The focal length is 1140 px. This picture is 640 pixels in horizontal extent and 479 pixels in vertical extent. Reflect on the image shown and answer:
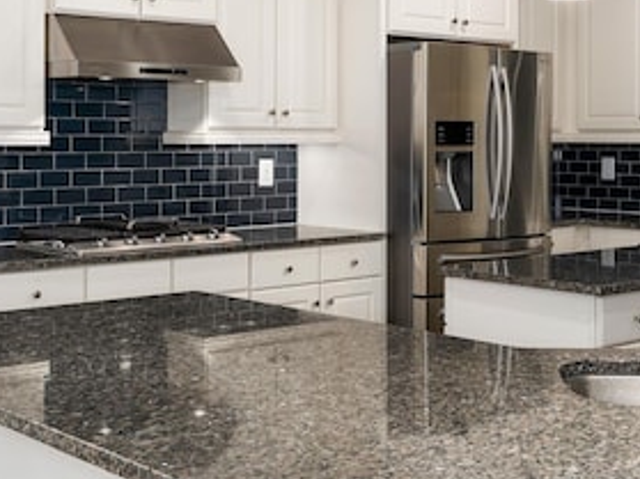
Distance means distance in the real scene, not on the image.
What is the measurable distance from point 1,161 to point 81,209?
1.35 feet

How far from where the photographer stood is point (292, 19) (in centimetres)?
503

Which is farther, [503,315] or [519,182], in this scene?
[519,182]

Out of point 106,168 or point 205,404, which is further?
point 106,168

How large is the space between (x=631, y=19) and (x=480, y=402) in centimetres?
460

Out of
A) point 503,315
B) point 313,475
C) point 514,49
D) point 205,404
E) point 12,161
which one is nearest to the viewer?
point 313,475

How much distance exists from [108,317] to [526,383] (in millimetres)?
1096

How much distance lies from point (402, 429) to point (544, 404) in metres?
0.29

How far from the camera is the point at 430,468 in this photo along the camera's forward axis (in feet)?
4.83

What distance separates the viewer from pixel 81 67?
13.5ft

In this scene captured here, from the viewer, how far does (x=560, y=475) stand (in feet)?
4.72

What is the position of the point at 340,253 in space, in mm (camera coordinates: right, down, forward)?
(89, 57, 4901)

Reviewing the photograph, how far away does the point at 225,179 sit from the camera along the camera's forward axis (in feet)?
17.2

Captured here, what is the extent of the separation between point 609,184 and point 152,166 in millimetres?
2848

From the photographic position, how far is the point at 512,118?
5.23 metres

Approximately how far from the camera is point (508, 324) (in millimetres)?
3625

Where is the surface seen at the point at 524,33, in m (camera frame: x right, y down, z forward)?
(1.10, -1.12, 6.07)

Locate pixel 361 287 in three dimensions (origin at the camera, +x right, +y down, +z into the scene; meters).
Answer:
(0.18, 0.21, 4.99)

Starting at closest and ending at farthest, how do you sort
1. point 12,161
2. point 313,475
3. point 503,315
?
point 313,475
point 503,315
point 12,161

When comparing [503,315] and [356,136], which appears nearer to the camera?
[503,315]

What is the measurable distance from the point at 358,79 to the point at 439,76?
0.39 m

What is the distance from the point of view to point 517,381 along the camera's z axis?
2.01 meters

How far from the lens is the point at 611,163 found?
6.49 metres
